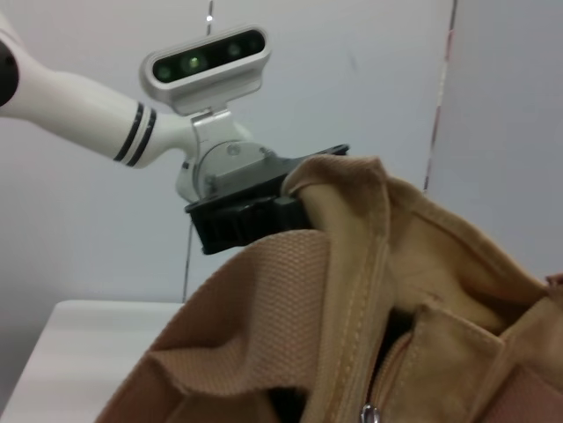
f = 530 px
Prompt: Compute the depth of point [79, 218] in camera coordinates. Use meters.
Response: In this image, the depth of point [79, 218] is roughly 0.777 meters.

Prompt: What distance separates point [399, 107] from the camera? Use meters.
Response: Point [399, 107] sits 0.881 meters from the camera.

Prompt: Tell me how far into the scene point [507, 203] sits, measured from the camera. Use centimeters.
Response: The distance between the lens and point [507, 203] is 74.6 centimeters.

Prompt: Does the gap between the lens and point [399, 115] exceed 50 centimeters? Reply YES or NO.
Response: YES

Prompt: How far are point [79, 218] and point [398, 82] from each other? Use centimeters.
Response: The distance from point [79, 218] to point [398, 82] is 53.8 centimeters.

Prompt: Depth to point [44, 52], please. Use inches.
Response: The depth of point [44, 52] is 29.0 inches.

